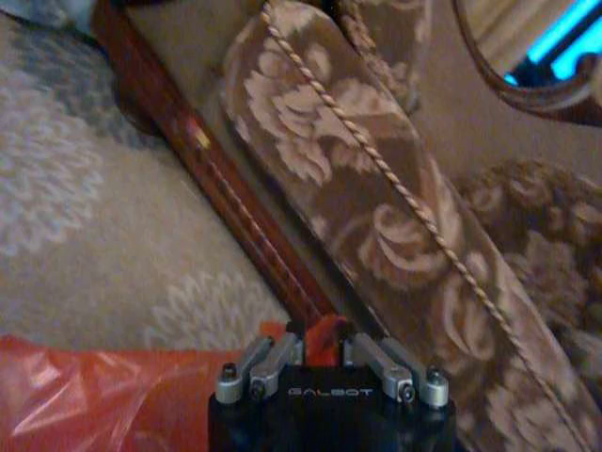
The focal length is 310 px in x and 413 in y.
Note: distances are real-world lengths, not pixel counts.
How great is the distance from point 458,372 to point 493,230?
641 mm

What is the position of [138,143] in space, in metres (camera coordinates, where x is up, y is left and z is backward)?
(0.155, 0.398, -0.735)

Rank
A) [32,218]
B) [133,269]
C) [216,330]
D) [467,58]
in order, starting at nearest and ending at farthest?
[32,218], [133,269], [216,330], [467,58]

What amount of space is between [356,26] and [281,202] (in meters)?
0.295

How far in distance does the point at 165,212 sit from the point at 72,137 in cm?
20.5

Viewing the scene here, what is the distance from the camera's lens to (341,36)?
0.557m

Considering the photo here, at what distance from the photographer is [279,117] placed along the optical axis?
52.5cm

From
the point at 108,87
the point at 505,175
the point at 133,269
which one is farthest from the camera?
the point at 505,175

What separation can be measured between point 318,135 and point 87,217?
44.2 cm

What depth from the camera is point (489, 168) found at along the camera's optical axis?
1115 mm

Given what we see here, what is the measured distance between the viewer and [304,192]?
548mm

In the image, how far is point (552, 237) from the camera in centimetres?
103.8

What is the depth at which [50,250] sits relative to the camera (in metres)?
0.499

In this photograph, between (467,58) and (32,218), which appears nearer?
(32,218)

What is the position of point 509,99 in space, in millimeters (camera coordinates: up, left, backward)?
(405, -851, -1264)

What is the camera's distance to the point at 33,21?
63.9 cm

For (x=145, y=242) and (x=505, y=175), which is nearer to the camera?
(x=145, y=242)

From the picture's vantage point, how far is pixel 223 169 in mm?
678

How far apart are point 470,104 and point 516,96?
0.711 feet

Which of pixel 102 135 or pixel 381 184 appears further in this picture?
pixel 102 135

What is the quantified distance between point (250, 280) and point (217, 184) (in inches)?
8.29

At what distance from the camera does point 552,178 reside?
3.463 ft

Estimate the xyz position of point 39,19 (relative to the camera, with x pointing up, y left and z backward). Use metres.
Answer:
(0.330, 0.555, -0.641)
